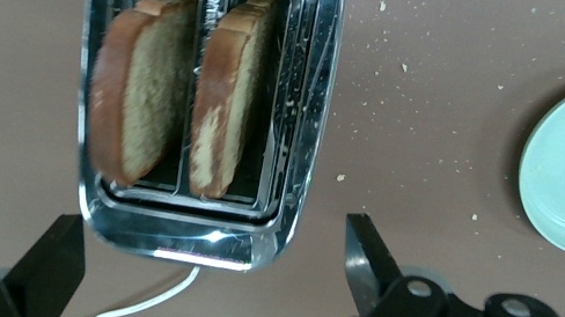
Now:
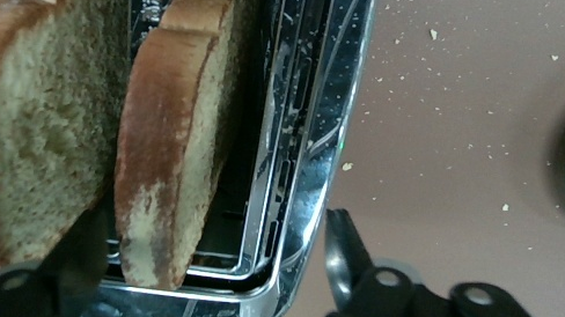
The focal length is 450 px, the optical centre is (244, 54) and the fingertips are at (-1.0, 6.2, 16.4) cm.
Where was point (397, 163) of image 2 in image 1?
[382, 175]
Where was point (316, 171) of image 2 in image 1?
[309, 129]
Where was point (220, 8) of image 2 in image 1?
[251, 21]
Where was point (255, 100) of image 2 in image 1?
[267, 99]
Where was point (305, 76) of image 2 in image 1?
[301, 68]
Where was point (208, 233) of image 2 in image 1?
[235, 185]
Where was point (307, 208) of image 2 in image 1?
[304, 160]
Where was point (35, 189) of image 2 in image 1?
[137, 126]
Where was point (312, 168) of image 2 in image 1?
[306, 126]
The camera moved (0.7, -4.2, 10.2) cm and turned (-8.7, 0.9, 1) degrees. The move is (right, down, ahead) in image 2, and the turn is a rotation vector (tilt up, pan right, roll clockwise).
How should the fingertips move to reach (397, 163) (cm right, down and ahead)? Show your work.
Same point in image 1: (382, 175)
Lens distortion: small
With the camera's turn undone = (382, 175) rotated by (8.7, -0.9, -1) degrees = (372, 101)
Disparity in y = 101 - 163 = -62 px
Pixels from centre = 101 - 54 = 47 px
Depth = (focal length * move down - pixels from centre * move ahead) / disparity = (450 * (-4.2) - 47 * 10.2) / (-62) = (-1890 - 479.4) / (-62) = -2369.4 / (-62) = 38.2 cm
Right of the camera = (x - centre x) * depth / focal length = (397 - 244) * 38.2 / 450 = 13.0 cm
Down from the camera = (y - centre y) * depth / focal length = (163 - 54) * 38.2 / 450 = 9.3 cm
Offset = (right, down, depth) - fingertips = (13.0, 9.3, 38.2) - (-1.0, 6.2, 16.4) = (14.0, 3.1, 21.8) cm
Between the fingers? no
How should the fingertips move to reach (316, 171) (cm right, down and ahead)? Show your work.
Same point in image 1: (309, 129)
Lens distortion: small
With the camera's turn undone = (309, 129) rotated by (8.7, -0.9, -1) degrees = (302, 59)
Disparity in y = 59 - 171 = -112 px
Pixels from centre = 59 - 54 = 5 px
Depth = (focal length * move down - pixels from centre * move ahead) / disparity = (450 * (-4.2) - 5 * 10.2) / (-112) = (-1890 - 51) / (-112) = -1941 / (-112) = 17.3 cm
Right of the camera = (x - centre x) * depth / focal length = (316 - 244) * 17.3 / 450 = 2.8 cm
Down from the camera = (y - centre y) * depth / focal length = (171 - 54) * 17.3 / 450 = 4.5 cm
Offset = (right, down, depth) - fingertips = (2.8, 4.5, 17.3) - (-1.0, 6.2, 16.4) = (3.8, -1.7, 0.9) cm
Between the fingers? maybe
